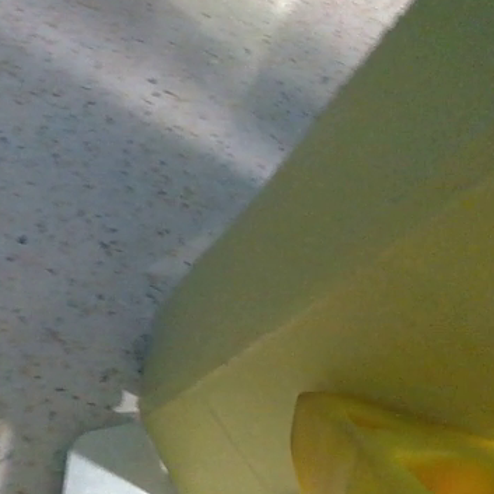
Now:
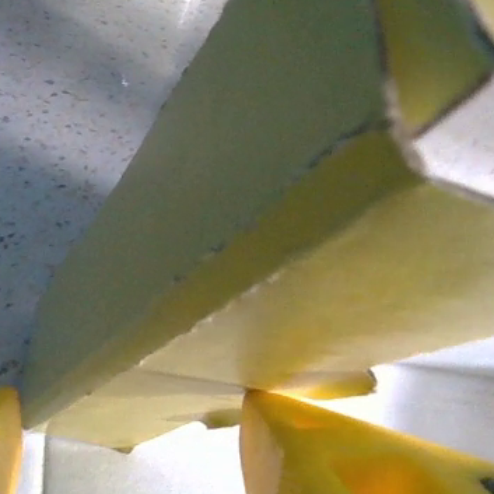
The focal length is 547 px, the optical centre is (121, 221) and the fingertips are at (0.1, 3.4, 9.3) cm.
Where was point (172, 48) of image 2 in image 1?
[274, 43]
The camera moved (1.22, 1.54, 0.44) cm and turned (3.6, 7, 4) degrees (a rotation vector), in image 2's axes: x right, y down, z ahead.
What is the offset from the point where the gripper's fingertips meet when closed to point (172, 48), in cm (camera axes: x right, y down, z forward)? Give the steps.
Same point in image 1: (274, 43)
Lens distortion: small
Without the rotation = (274, 43) rotated by (-3.6, -7, -4) degrees = (191, 77)
Shift in y = 77 − 48 = 29 px
Pixels from centre = 77 − 221 = -144 px
Depth = (focal length × move down − pixels from centre × move ahead) / shift = (547 × 1.54 − (-144) × 0.44) / 29 = (842.38 − (-63.36)) / 29 = 905.74 / 29 = 31.2 cm
Right of the camera = (x − centre x) × depth / focal length = (172 − 121) × 31.2 / 547 = 2.9 cm
Down from the camera = (y − centre y) × depth / focal length = (48 − 221) × 31.2 / 547 = -9.9 cm
From the fingertips = (right, down, depth) − fingertips = (2.9, -9.9, 31.2) − (0.1, 3.4, 9.3) = (2.8, -13.3, 21.9) cm
Would closing now pinch that exact spot? no
